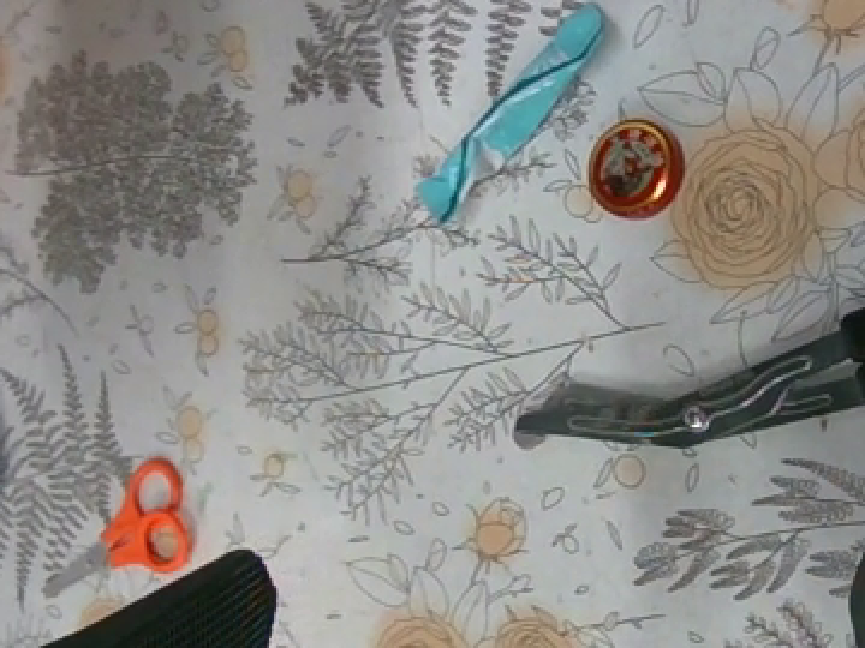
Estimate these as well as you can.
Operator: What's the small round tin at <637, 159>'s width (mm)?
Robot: 26 millimeters
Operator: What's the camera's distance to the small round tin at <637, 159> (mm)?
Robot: 275 millimeters
